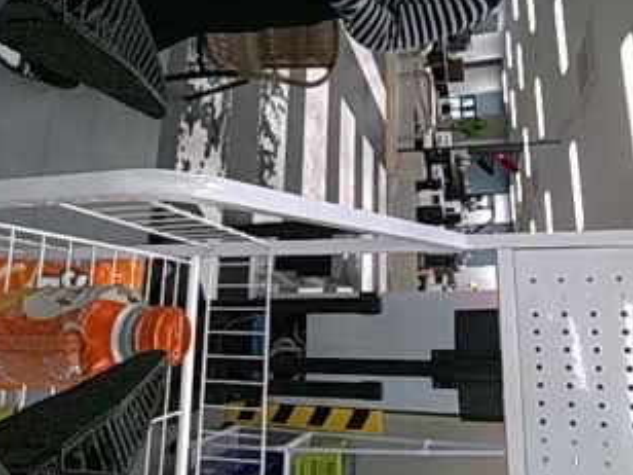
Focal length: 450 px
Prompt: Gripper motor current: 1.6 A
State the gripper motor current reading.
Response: The gripper motor current is 1.6 A.

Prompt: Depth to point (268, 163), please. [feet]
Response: Approximately 9.4 ft.

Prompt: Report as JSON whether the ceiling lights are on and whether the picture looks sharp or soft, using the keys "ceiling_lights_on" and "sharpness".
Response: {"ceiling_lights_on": true, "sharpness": "soft"}

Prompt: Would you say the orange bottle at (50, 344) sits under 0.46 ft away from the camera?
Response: No.

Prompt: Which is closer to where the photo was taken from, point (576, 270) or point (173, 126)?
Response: Point (576, 270).

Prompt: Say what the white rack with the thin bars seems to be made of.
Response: It seems to be made of white-coated metal wire.

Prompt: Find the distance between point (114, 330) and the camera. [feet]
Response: Approximately 0.9 ft.

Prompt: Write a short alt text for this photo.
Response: A sideways view from a robot gripper shows an orange bottle by a white wire rack in a large indoor space.

